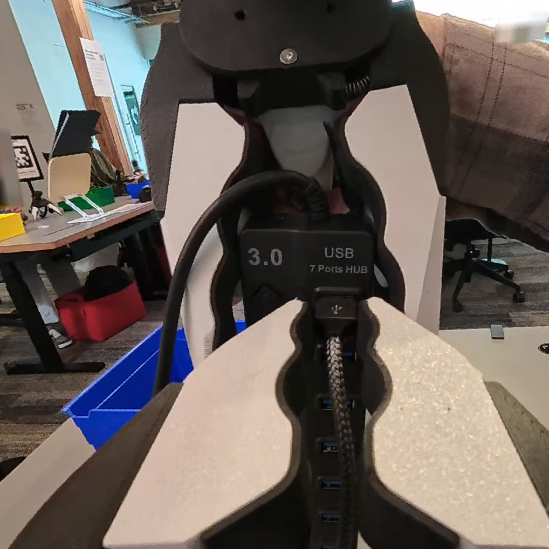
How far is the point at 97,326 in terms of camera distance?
2.809m

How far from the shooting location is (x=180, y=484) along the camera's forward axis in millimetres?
69

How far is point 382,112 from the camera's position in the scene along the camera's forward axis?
0.151m

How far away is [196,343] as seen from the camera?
14.1cm

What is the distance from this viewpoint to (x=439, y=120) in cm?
14.6

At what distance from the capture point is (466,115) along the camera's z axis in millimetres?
231

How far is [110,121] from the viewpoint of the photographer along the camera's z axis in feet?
14.778

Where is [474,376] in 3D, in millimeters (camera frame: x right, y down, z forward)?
(44, 22, 87)

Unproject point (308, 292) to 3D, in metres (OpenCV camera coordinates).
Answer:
(0.012, 0.007, 0.146)

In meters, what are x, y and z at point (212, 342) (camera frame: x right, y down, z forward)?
(-0.019, 0.022, 0.139)

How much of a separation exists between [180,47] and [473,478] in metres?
0.164

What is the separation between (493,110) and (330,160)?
10.8cm

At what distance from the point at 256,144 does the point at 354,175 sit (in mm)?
35

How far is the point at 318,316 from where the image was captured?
0.136 metres

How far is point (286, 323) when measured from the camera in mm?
112
